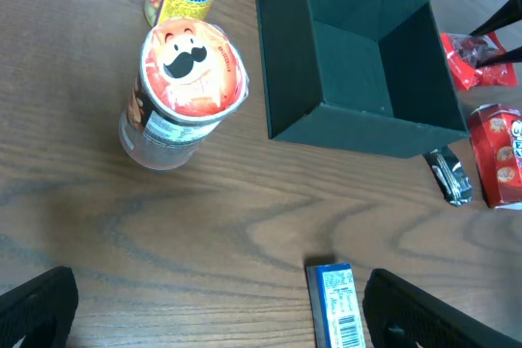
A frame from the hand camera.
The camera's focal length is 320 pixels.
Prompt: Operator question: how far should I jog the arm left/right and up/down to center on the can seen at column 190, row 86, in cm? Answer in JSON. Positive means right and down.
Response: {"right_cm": -1.6, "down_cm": -3.5}

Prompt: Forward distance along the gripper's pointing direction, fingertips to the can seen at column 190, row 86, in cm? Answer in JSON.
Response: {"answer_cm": 13.1}

